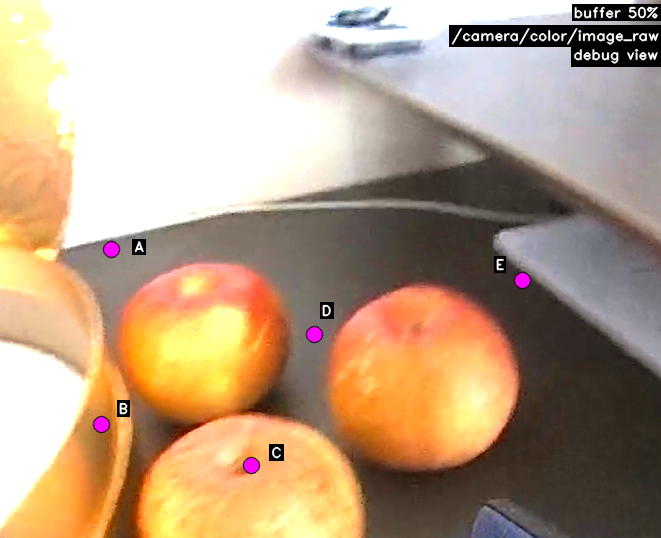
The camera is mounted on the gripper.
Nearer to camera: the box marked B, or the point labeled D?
box marked B
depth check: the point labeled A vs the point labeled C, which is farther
point labeled A
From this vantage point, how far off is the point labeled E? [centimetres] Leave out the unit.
48.5
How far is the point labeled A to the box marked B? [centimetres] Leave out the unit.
34.9
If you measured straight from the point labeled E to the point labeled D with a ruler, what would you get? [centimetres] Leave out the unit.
14.2
